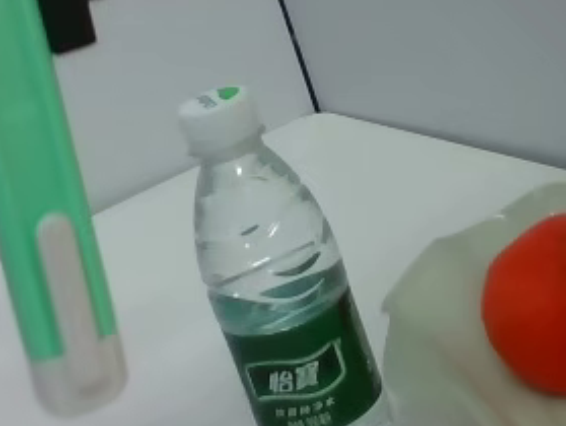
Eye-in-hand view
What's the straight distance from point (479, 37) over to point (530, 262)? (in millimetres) 296
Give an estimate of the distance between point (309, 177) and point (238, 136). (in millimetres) 430
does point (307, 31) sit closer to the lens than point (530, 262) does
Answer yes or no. No.
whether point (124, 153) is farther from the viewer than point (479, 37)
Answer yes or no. Yes.
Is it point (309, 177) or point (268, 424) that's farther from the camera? point (309, 177)
